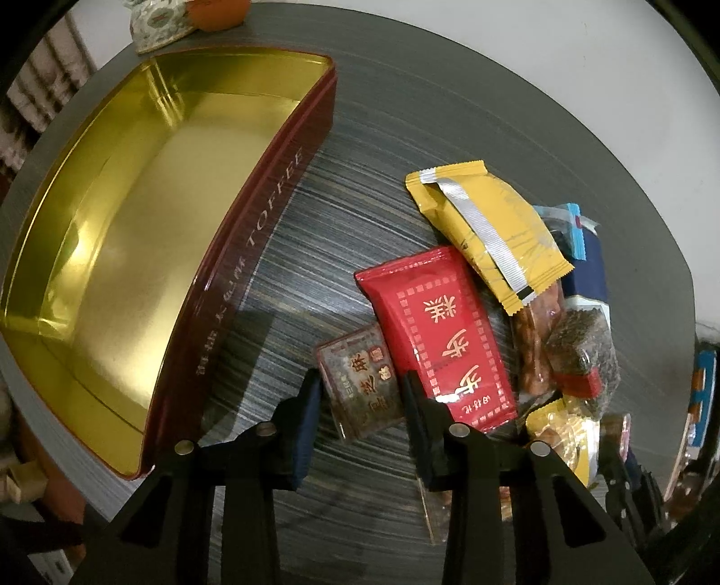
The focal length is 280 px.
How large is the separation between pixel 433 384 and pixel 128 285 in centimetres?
17.8

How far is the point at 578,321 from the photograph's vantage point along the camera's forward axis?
0.378 feet

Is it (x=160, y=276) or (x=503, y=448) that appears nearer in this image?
(x=503, y=448)

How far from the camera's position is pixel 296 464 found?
0.065 meters

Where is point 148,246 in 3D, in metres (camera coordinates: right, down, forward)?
(-0.125, -0.034, 0.127)

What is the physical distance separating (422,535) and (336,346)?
0.129 m

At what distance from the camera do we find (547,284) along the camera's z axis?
0.403 feet

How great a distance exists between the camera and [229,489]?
5.0cm

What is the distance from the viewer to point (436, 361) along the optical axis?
0.409ft

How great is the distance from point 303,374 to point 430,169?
0.137m

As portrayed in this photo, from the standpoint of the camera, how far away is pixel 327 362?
0.370ft

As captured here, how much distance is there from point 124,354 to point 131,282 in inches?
1.66

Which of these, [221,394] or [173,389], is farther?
[221,394]

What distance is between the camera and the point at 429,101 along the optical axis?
6.95 inches

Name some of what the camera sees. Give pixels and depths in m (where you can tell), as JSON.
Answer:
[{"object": "yellow packet", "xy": [491, 230], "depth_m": 0.131}, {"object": "red packet", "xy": [446, 333], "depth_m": 0.128}, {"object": "small brown clear-wrapped snack", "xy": [360, 383]}, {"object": "open maroon toffee tin", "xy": [135, 225], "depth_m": 0.127}]

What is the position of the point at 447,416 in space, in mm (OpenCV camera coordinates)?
(29, 37, 84)

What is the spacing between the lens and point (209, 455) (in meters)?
0.064
